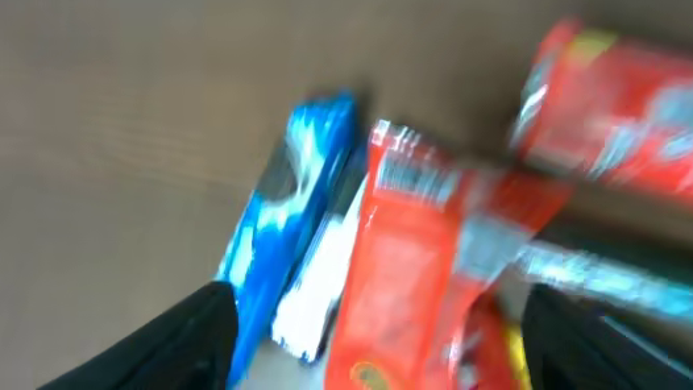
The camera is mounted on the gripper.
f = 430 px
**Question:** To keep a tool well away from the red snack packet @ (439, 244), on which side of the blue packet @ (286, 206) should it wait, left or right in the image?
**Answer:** left

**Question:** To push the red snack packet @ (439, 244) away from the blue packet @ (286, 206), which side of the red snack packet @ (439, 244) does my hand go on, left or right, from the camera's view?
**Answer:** left

